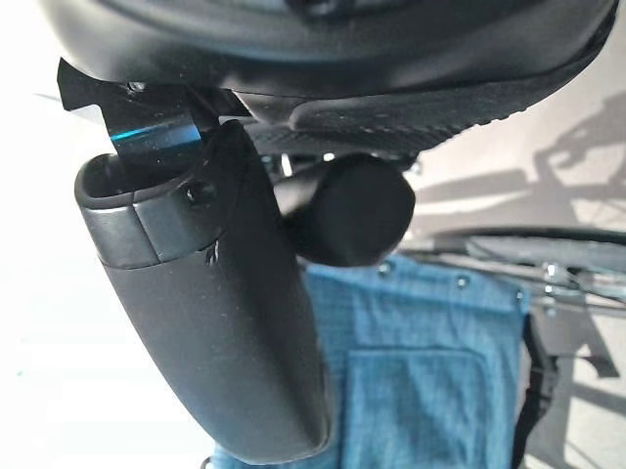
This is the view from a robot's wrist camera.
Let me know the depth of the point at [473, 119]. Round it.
around 0.07 metres

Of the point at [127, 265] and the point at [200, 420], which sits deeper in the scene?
the point at [200, 420]

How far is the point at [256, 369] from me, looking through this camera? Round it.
around 0.07 metres

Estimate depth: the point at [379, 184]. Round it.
around 0.08 metres

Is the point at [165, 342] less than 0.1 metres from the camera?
yes

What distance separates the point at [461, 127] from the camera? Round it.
around 0.07 metres

